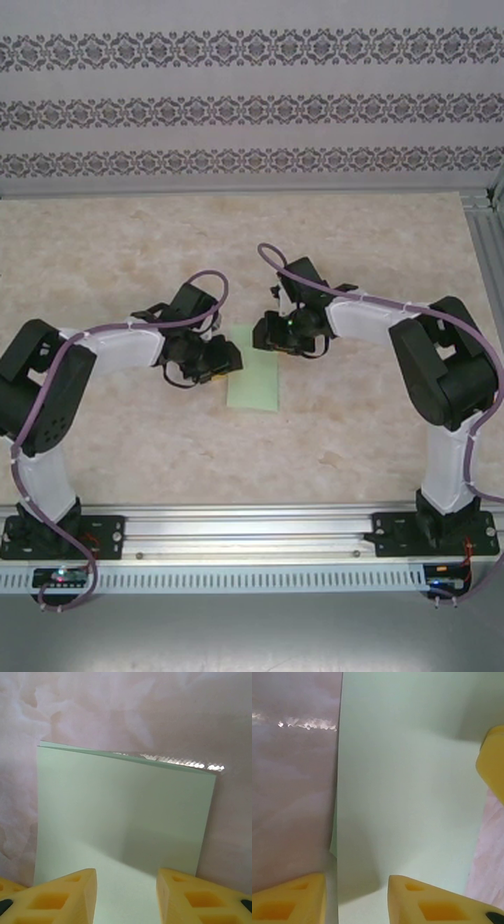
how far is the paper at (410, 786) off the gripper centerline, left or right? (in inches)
Right 0.9 inches

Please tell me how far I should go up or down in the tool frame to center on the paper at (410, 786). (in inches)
Up 1.2 inches

